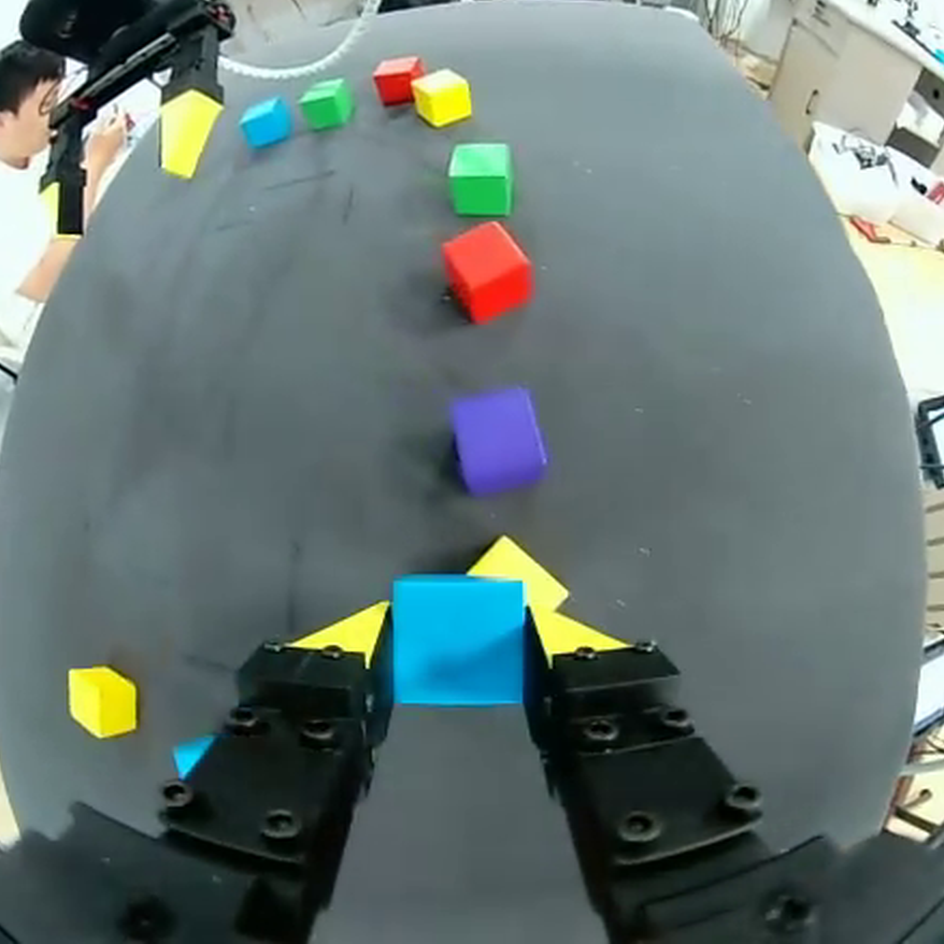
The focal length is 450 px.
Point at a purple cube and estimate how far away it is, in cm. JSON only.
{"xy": [495, 439], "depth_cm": 16.4}
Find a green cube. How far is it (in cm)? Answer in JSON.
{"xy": [478, 177], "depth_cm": 20.9}
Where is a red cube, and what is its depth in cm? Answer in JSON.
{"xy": [487, 269], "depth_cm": 18.7}
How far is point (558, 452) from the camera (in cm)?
19.0
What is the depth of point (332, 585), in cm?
18.5
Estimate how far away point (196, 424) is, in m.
0.221
